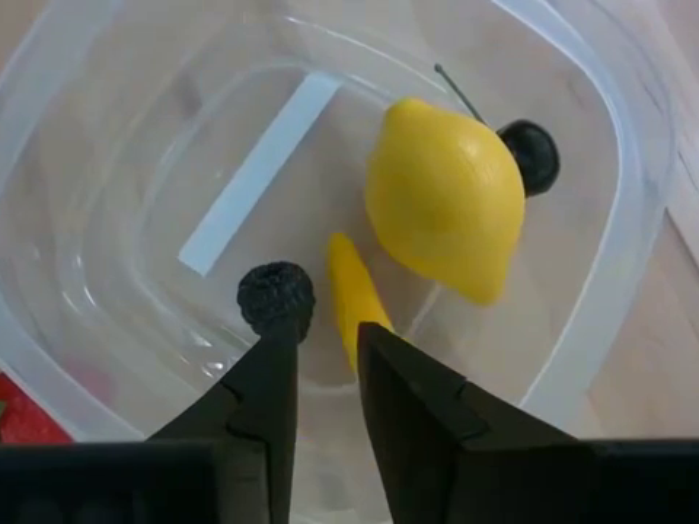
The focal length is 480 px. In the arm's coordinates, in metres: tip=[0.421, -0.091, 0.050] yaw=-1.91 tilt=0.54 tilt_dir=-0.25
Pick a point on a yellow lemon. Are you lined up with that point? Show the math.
Yellow lemon: pixel (441, 197)
Going straight down, the gripper lands at: (333, 343)
Error right in the image ≈ 0.028 m
Error up in the image ≈ 0.037 m
Image right, in the arm's axes = (cos(yaw), sin(yaw)) = (cos(-1.91), sin(-1.91)) = (-0.333, -0.943)
Image up, in the arm's axes = (-sin(yaw), cos(yaw)) = (0.943, -0.333)
Move = error right · image right + error up · image up = 0.028 · (-0.333, -0.943) + 0.037 · (0.943, -0.333) = (0.026, -0.039) m
Target = tip + move = (0.421, -0.091) + (0.026, -0.039) = (0.447, -0.130) m
Length of the move = √(0.026² + (-0.039)²) = 0.047 m
Lined up (within 0.02 m)? 0.047 ≥ 0.02, so no
